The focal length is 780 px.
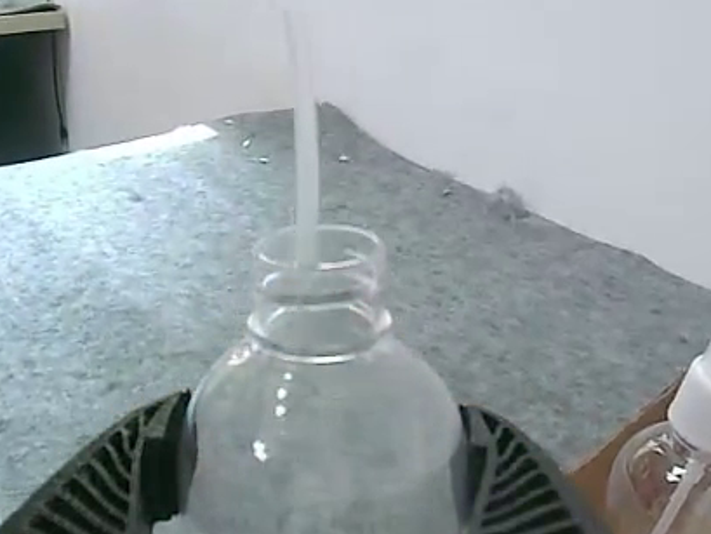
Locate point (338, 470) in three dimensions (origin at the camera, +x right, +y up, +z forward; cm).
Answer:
(-0.2, -2.9, 11.1)

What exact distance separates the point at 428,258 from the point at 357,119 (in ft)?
0.785

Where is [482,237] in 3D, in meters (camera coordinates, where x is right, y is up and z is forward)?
(0.086, 0.020, 0.540)

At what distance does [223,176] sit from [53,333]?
232mm

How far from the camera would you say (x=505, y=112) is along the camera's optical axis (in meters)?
0.577

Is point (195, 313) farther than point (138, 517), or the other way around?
point (195, 313)

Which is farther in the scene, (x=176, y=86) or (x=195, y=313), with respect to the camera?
(x=176, y=86)

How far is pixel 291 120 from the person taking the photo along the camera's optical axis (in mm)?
729

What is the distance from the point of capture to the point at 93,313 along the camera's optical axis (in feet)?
1.384

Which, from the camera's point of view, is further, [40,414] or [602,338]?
[602,338]

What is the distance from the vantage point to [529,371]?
40.8cm

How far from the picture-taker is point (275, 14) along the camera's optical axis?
2.475 ft

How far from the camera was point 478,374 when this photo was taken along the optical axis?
0.403m

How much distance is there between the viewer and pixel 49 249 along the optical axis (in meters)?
0.484

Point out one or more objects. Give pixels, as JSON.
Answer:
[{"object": "uncapped clear bottle", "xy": [327, 489]}]

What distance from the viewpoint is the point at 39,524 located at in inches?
3.62

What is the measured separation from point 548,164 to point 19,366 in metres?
0.372

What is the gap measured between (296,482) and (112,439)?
0.028m
